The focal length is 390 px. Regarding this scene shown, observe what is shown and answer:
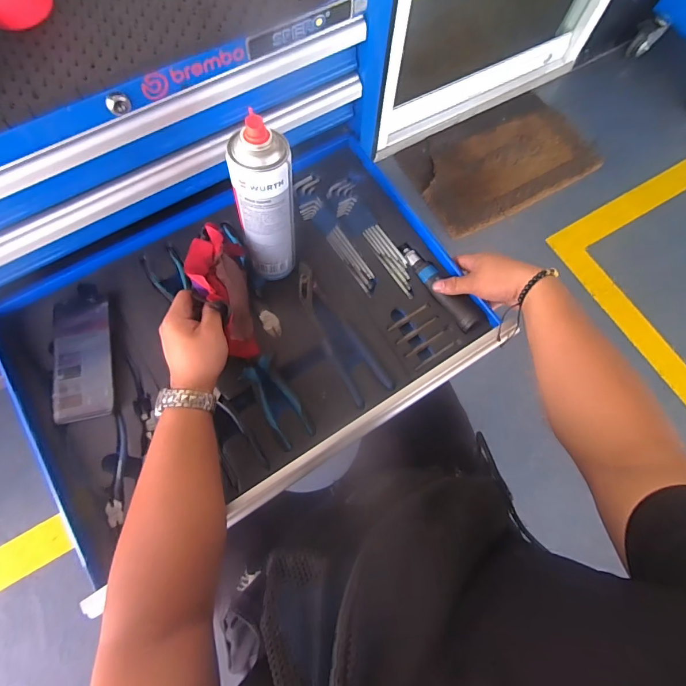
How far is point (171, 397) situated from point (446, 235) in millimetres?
1255

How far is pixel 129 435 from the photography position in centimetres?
50.3

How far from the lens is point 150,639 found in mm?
338

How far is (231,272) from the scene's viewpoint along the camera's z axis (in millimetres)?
491

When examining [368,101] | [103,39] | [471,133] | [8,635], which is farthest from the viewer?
[471,133]

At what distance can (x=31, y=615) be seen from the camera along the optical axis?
3.502 ft

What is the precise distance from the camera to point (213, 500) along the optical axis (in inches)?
16.39

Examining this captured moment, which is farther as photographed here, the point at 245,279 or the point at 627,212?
the point at 627,212

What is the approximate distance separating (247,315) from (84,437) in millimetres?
253

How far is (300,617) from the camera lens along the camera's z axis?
25.7 cm

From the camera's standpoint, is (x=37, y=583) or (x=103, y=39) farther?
(x=37, y=583)

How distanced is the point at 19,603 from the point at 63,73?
136.8 cm

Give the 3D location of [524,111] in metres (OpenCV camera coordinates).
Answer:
(0.738, -0.942, 1.602)

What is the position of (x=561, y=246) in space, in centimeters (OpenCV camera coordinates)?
(78.8, -34.9, 141.9)

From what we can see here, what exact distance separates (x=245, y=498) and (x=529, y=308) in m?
0.406

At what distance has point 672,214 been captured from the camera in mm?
1429

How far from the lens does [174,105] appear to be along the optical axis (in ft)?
1.392

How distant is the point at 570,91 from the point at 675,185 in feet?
2.730

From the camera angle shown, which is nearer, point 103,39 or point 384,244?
point 103,39

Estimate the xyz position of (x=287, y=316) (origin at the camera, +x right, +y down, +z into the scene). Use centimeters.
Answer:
(-7.8, -3.8, 55.4)

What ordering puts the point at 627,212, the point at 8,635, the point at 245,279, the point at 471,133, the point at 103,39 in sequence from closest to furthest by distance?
the point at 103,39 → the point at 245,279 → the point at 8,635 → the point at 627,212 → the point at 471,133

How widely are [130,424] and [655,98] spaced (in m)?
2.298

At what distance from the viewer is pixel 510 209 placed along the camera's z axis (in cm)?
144.5
